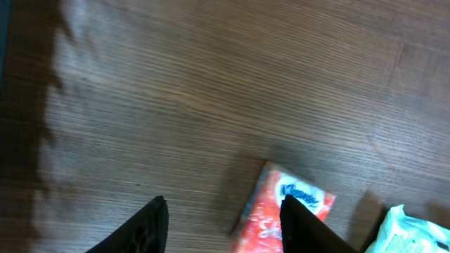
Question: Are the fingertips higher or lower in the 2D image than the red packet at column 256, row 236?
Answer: Higher

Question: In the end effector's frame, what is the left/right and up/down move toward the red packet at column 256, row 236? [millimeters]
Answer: 26 mm right, 85 mm down

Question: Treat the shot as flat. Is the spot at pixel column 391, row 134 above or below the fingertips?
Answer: Above

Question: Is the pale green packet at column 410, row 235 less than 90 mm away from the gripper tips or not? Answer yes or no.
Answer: No

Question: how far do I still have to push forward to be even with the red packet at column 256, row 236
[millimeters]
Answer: Approx. 53 mm

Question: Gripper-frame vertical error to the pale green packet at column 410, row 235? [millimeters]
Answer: 85 mm down

